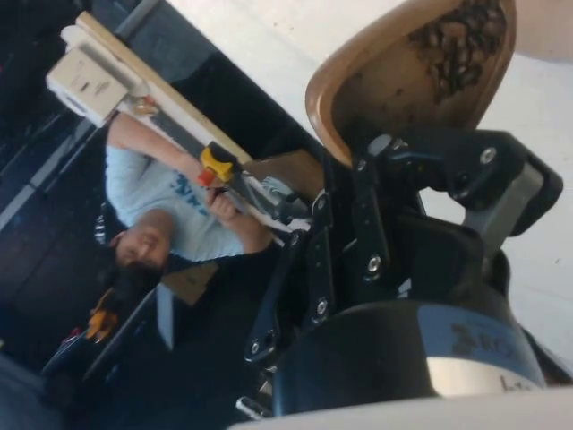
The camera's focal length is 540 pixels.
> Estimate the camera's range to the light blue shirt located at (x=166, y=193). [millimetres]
~1883 millimetres
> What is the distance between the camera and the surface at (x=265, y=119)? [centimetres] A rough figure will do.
~135 centimetres
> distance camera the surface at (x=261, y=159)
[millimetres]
~1187 millimetres
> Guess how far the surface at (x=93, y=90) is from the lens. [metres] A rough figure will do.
~1.23 metres
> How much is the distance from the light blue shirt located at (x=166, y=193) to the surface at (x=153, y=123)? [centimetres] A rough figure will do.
~41 centimetres
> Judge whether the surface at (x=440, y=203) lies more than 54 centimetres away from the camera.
Yep
